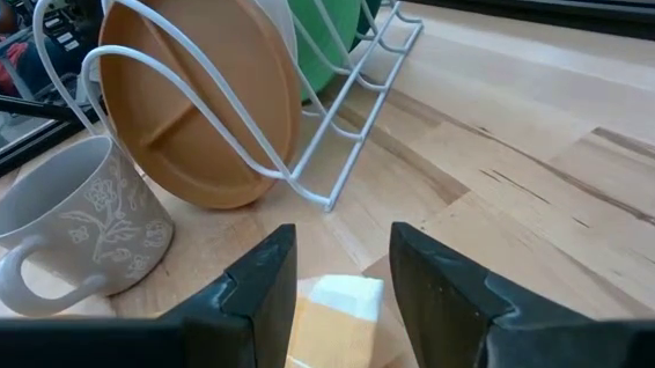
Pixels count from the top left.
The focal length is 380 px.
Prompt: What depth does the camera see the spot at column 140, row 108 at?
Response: 32.7 cm

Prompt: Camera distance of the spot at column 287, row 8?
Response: 27.6 cm

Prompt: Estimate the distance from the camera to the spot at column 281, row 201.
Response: 30.0 cm

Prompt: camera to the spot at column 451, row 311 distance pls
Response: 7.4 cm

